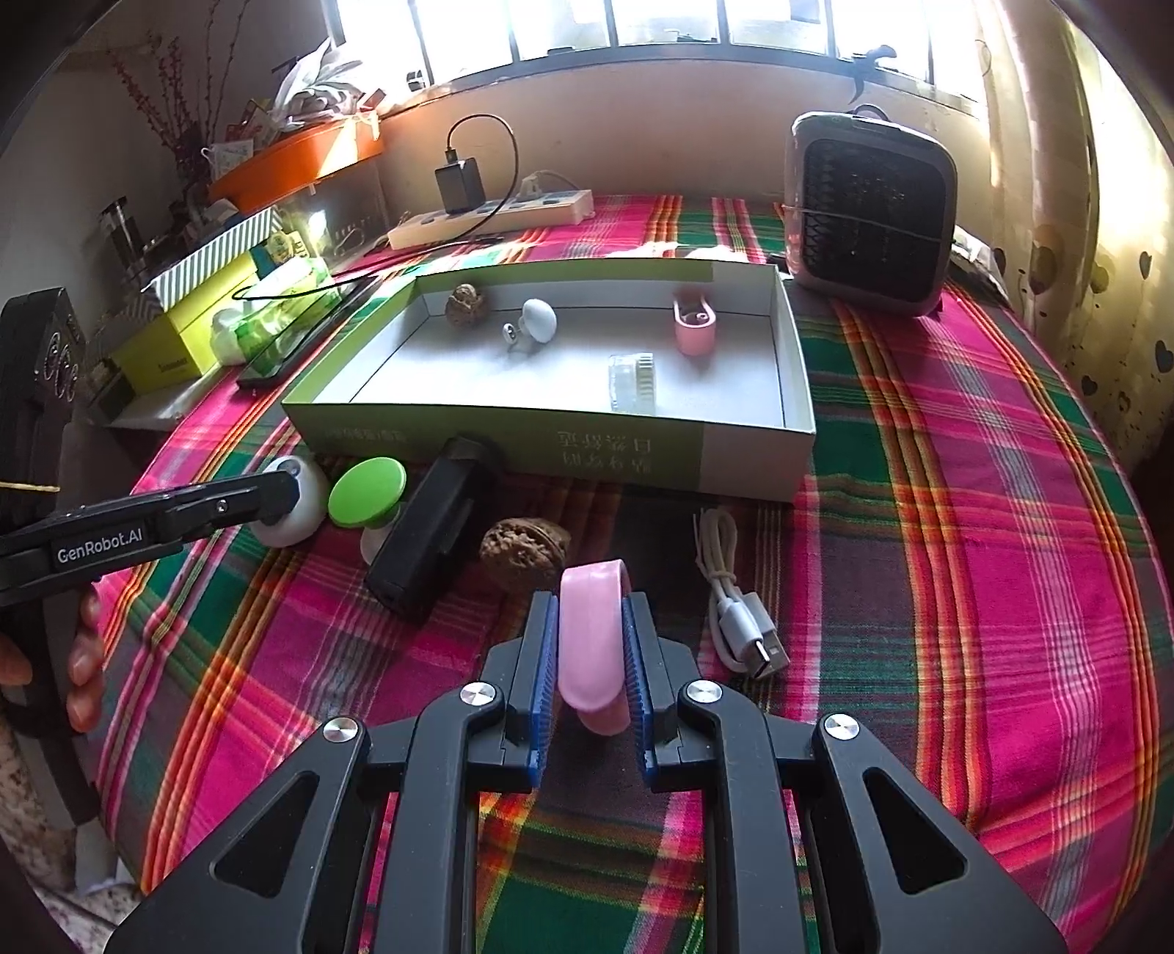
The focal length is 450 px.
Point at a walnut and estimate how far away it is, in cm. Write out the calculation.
Position in the image: (523, 551)
Edge pixels: (480, 546), (565, 563)
Span in the image = sqrt((565 - 480)^2 + (563 - 546)^2) = 87 px
Actual span: about 2.7 cm
Depth = focal length * actual span / span in the image = 450 * 2.7 / 87 = 14.0 cm
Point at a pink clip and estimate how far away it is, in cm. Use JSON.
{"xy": [593, 591], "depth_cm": 11.7}
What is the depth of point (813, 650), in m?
0.121
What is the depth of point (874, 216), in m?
0.193
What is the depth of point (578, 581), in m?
0.120
